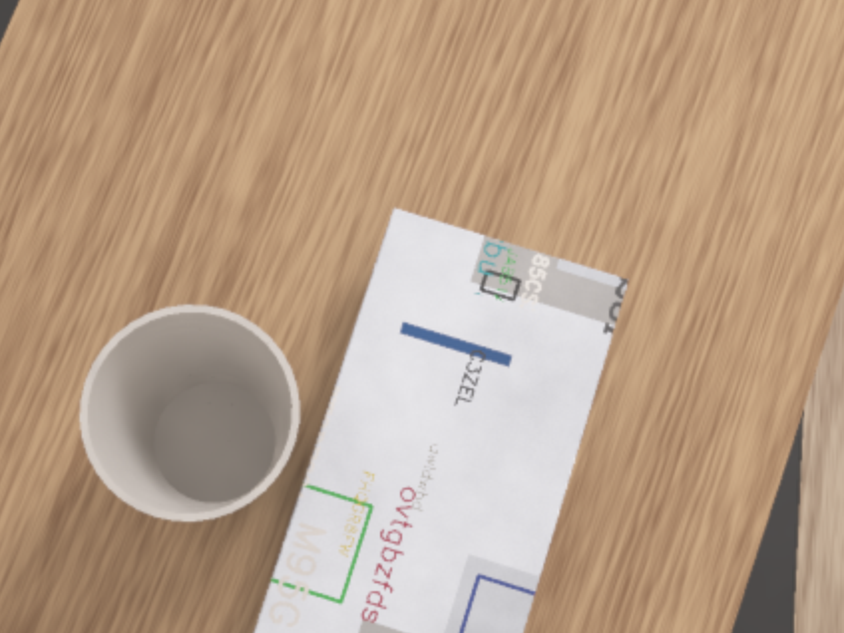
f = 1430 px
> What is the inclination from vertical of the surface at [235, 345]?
About 9 deg
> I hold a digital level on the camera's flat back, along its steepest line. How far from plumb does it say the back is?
About 76 deg
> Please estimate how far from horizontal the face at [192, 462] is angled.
About 0 deg
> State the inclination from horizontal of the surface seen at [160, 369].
About 81 deg
